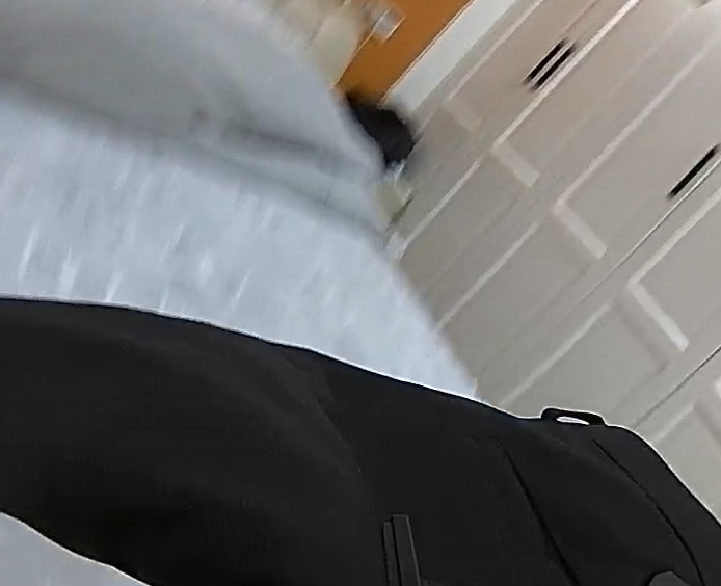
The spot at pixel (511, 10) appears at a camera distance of 2.52 m.
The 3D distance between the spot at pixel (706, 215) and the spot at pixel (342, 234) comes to 1.07 m.
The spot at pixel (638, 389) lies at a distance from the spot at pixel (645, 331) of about 0.17 m.
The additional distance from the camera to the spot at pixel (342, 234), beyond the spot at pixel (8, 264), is 0.86 m.
